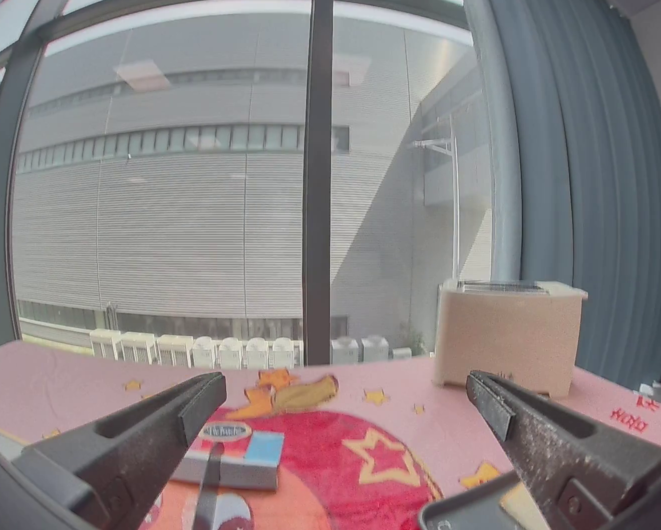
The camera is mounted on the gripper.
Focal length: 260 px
Please report the distance between the lens and the spot at pixel <324, 261>.
Answer:
It's roughly 28.3 in from the lens.
Please report the distance between the lens and the spot at pixel <427, 45>.
Answer:
It's roughly 29.6 in from the lens.
Please report the distance between the lens and the spot at pixel <251, 342>.
Answer:
It's roughly 30.8 in from the lens.
Please report the distance between the lens and the spot at pixel <119, 220>.
Answer:
It's roughly 28.4 in from the lens.
